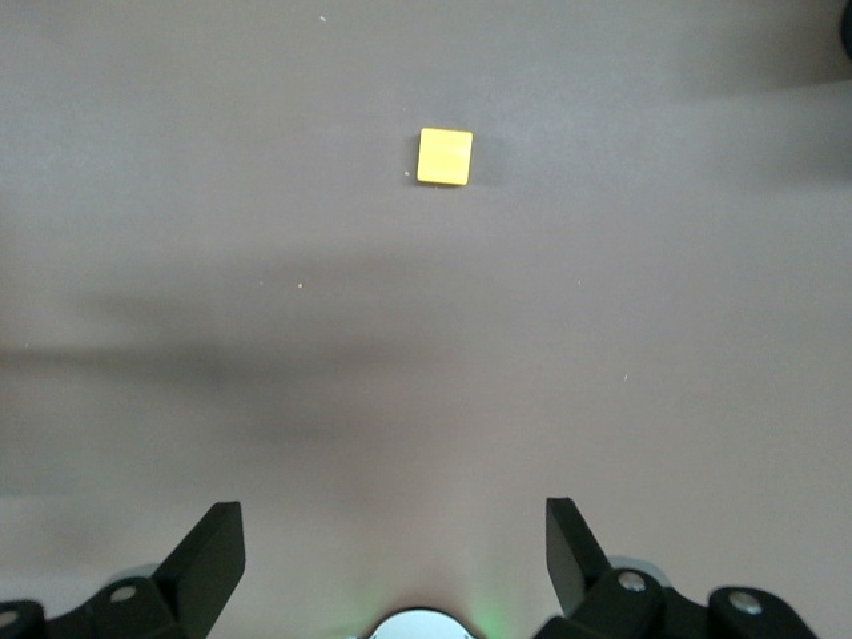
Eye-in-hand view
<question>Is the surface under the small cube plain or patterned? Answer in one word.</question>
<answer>Plain</answer>
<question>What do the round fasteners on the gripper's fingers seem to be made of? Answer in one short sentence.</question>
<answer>They seem to be made of metal.</answer>
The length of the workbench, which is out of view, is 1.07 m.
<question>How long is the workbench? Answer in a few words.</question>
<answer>1.07 m long</answer>
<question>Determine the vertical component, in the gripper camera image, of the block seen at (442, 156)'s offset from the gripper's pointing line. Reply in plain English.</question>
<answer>From the hand camera's perspective, the block seen at (442, 156) is offset from the gripper centerline by 18.0 centimeters up.</answer>
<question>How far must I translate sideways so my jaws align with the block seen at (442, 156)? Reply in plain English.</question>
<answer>The TCP must translate sideways to align with the block seen at (442, 156), by 2.7 centimeters right.</answer>
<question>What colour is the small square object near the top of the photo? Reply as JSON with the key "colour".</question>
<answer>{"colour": "yellow"}</answer>
